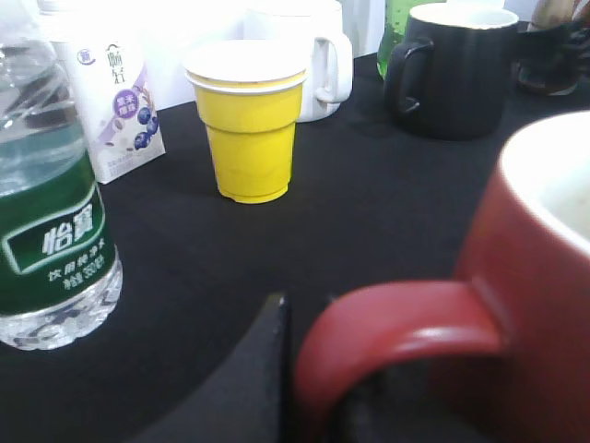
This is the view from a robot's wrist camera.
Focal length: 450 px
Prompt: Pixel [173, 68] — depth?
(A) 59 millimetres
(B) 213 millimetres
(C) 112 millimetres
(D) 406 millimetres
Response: D

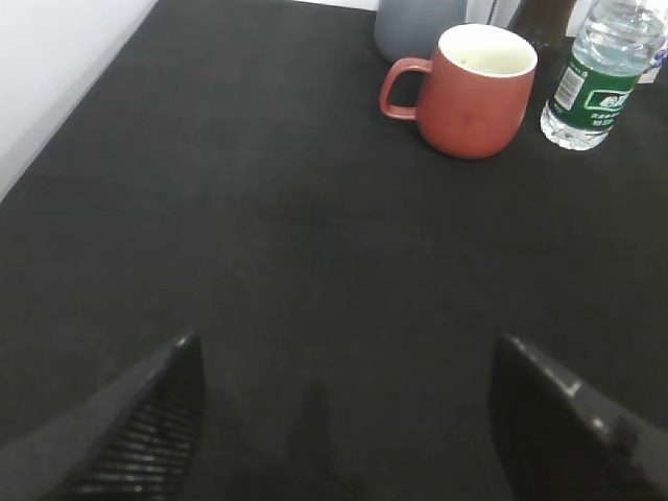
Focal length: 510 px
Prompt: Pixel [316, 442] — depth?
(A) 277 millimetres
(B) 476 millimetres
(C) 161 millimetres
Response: A

